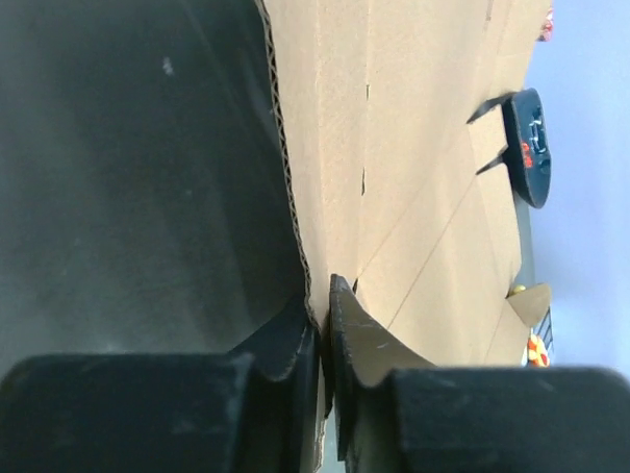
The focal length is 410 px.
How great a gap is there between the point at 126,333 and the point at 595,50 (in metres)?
0.706

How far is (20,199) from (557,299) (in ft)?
2.595

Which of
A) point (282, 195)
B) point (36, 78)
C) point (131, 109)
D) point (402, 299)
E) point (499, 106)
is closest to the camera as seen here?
point (36, 78)

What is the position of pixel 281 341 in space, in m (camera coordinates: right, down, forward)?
(-0.007, 0.022, 0.088)

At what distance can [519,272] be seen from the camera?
607 millimetres

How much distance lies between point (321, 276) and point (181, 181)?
0.268ft

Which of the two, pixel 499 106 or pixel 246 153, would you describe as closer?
pixel 246 153

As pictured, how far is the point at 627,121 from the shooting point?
1.885 feet

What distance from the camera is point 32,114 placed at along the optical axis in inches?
5.12

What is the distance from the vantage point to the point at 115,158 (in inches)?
5.90

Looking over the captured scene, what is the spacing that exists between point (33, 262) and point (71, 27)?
80 millimetres

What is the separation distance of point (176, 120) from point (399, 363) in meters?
0.161

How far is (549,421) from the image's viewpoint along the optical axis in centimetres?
3.0

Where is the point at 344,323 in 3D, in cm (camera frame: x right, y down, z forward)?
(0.7, 2.1, 9.7)

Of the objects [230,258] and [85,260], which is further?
[230,258]

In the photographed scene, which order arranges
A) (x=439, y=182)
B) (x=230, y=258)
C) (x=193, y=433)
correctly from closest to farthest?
(x=193, y=433) < (x=230, y=258) < (x=439, y=182)

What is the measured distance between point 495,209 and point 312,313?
0.454m

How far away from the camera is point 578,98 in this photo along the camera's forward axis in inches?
23.68

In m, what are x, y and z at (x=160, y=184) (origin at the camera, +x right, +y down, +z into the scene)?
(-0.062, -0.021, 0.164)

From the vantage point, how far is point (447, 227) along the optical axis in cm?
38.4

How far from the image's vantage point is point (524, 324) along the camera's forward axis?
21.71 inches

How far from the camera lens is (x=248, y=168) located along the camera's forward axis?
0.652 feet
